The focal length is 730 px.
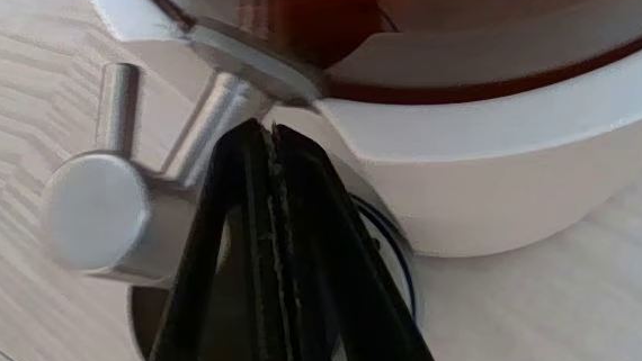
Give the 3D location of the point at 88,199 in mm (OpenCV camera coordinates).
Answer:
(-47, 4, 142)

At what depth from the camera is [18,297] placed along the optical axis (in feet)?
1.421

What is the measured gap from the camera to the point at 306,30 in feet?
0.471

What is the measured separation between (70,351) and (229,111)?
32.3cm

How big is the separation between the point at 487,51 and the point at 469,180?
46 millimetres

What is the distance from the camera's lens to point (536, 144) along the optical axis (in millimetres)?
161

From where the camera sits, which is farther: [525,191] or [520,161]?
[525,191]

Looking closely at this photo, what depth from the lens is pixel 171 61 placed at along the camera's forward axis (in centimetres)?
18.7

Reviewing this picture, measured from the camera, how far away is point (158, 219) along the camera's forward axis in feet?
0.459

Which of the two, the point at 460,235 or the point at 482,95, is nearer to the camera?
the point at 482,95

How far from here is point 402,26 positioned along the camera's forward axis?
138 millimetres

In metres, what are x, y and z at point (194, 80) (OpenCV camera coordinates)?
(-0.034, -0.027, 0.193)

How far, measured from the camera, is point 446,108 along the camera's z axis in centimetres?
16.7

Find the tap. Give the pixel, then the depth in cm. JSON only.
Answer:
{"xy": [107, 217], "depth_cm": 14.0}

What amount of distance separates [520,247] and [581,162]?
208 mm

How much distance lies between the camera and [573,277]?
0.385m

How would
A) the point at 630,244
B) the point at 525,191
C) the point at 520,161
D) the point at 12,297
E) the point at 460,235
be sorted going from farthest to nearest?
the point at 12,297
the point at 630,244
the point at 460,235
the point at 525,191
the point at 520,161
